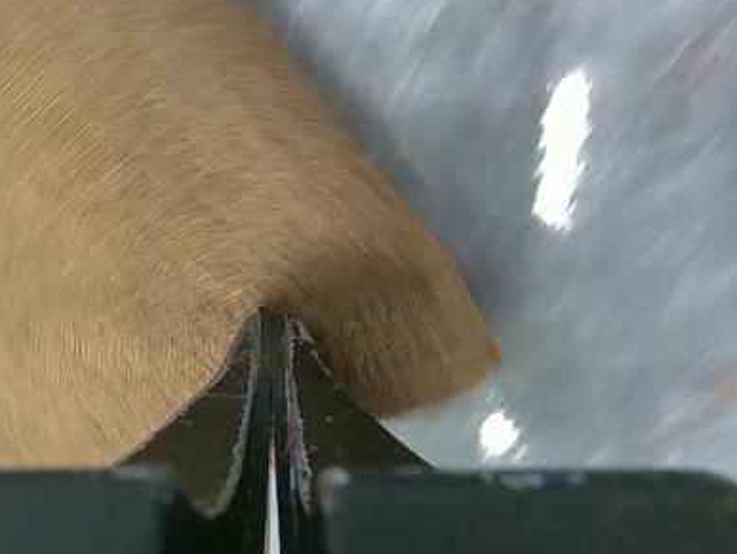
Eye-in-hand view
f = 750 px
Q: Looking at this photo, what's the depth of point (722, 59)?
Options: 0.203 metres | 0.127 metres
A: 0.127 metres
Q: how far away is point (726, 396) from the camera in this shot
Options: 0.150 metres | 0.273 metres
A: 0.150 metres
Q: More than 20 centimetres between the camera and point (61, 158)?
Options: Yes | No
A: No
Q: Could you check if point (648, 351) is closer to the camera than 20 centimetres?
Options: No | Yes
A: Yes
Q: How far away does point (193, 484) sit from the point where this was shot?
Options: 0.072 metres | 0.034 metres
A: 0.072 metres
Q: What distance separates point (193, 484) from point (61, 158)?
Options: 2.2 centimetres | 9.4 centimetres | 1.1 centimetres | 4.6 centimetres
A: 9.4 centimetres
